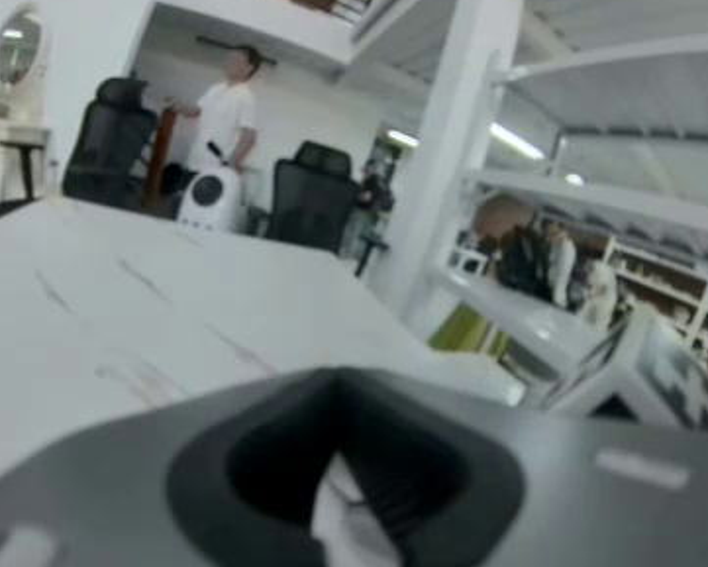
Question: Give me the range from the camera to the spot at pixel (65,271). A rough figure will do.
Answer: Approximately 0.28 m.

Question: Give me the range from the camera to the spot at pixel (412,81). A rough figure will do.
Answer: Approximately 2.96 m.

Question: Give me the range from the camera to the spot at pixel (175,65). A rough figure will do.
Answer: Approximately 2.71 m.

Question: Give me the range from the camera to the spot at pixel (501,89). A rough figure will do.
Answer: Approximately 1.00 m.

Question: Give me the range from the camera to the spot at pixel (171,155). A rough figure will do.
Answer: Approximately 3.17 m.

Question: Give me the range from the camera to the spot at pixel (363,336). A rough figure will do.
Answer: Approximately 0.44 m.

